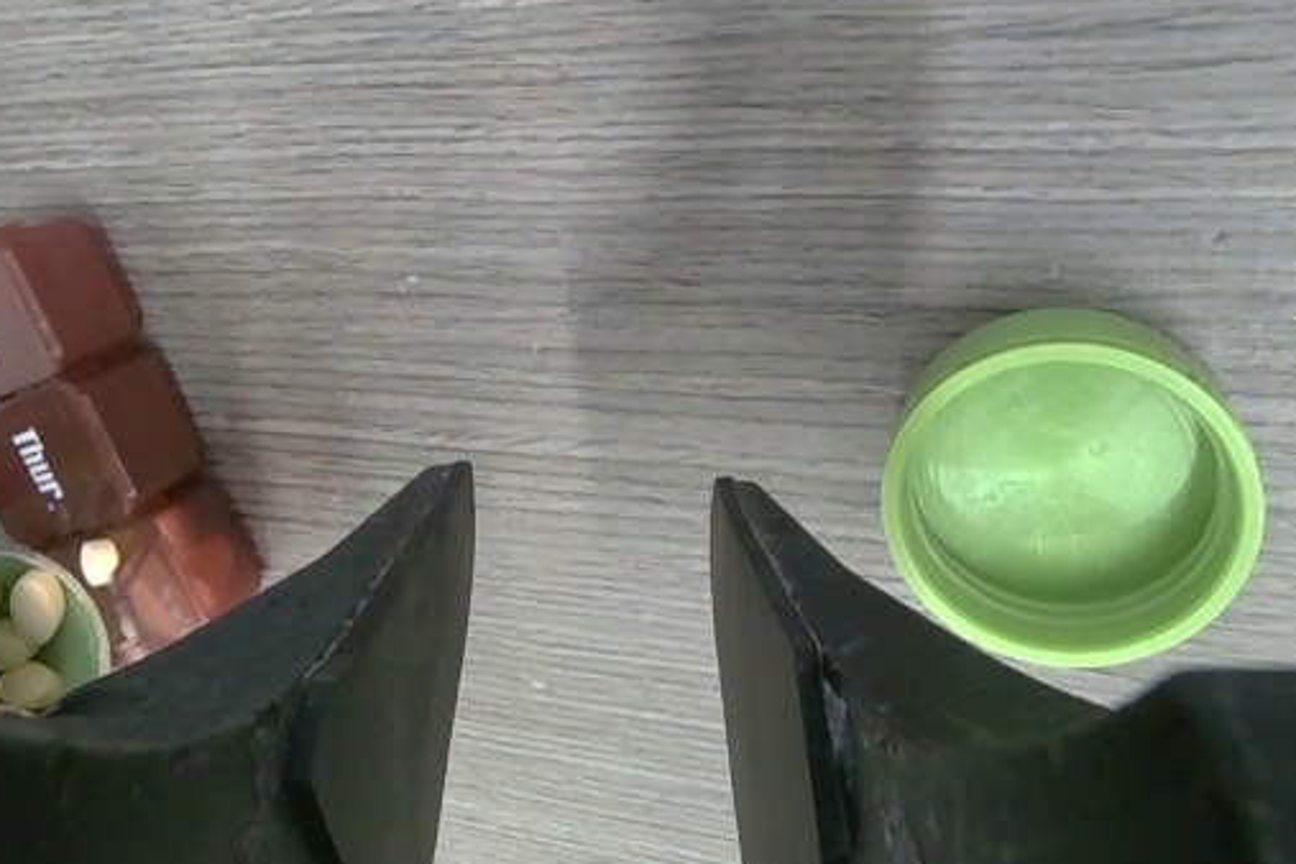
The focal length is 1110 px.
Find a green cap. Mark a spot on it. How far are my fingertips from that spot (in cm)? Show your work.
Where the fingertips would meet: pixel (581, 500), depth ≈ 14.9 cm
Green cap: pixel (1074, 509), depth ≈ 16.4 cm
Forward = object depth - fingertip depth = 16.4 - 14.9 = 1.5 cm
Right of the fingertips ≈ 7.3 cm
Down from the fingertips ≈ 0.3 cm
Distance = √(forward² + right² + down²) = √(1.5² + 7.3² + 0.3²) = 7.5 cm
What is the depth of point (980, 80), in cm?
15.3
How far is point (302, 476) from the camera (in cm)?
21.7
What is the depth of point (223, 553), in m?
0.218
